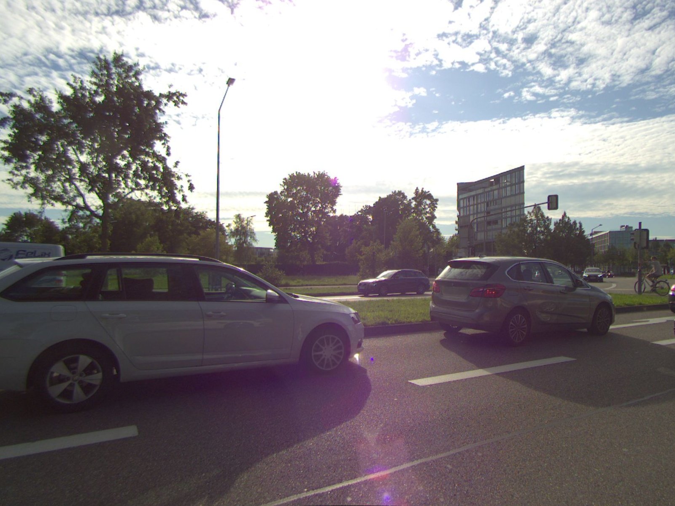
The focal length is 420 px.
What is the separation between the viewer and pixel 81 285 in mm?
4104

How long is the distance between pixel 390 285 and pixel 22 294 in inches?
782

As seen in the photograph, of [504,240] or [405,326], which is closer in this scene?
[405,326]

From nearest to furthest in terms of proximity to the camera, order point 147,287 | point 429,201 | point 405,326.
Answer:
1. point 147,287
2. point 405,326
3. point 429,201

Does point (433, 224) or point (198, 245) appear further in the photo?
point (198, 245)

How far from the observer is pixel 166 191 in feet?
67.3

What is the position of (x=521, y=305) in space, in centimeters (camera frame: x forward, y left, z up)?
(743, -335, -93)

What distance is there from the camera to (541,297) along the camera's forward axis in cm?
759

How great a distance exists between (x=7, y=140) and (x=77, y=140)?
2713mm

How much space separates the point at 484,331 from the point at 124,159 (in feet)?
66.1

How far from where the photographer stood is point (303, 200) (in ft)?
255

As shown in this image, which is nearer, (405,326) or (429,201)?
(405,326)

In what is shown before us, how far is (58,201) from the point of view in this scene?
20704mm

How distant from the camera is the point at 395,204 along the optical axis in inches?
2996

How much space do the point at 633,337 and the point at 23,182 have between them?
906 inches

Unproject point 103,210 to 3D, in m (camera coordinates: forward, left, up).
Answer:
(19.63, 10.78, 1.88)

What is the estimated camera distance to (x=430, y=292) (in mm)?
8199

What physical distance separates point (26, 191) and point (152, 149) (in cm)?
600

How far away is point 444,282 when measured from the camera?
25.8 feet

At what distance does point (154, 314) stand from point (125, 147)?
19.4m

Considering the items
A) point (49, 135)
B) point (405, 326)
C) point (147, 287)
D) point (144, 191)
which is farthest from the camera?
point (144, 191)

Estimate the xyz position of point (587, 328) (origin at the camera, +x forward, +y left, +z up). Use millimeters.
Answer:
(8486, -5238, -1527)

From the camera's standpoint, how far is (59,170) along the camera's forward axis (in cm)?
1984
